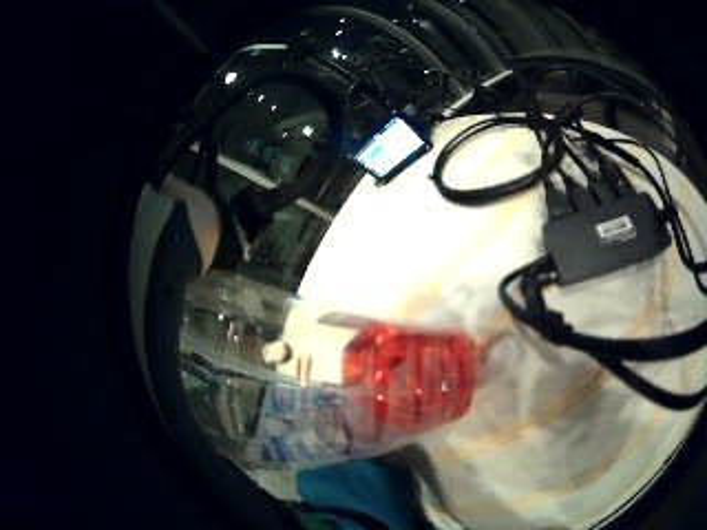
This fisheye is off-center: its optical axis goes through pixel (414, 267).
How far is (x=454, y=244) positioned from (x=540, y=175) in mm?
105

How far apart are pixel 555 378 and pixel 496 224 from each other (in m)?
0.130

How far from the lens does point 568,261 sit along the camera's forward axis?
74 millimetres

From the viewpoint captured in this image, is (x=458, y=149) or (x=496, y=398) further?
(x=458, y=149)

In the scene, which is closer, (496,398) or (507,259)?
(496,398)

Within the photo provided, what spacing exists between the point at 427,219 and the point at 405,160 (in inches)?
6.80

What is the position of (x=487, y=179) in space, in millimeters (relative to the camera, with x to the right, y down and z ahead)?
(79, -95, 173)

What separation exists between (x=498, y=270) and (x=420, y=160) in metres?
0.263

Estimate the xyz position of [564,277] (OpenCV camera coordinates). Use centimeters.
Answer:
(8.1, 0.5, 7.6)

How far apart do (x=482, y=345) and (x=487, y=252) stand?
0.074 m

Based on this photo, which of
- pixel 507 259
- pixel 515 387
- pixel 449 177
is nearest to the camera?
pixel 515 387

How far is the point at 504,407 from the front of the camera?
0.086 m

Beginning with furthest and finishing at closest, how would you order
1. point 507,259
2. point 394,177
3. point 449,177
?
1. point 394,177
2. point 449,177
3. point 507,259

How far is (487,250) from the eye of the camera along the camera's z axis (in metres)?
0.143

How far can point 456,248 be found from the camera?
0.167 meters

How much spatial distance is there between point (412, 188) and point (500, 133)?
158mm

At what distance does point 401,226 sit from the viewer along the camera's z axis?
0.245 metres

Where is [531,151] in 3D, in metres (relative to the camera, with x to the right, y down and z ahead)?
(0.125, -0.124, 0.140)

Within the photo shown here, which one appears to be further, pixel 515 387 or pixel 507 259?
pixel 507 259

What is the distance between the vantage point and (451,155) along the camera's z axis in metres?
0.232

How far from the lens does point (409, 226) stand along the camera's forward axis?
0.760ft

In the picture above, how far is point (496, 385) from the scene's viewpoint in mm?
98

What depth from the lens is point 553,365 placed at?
0.260 ft
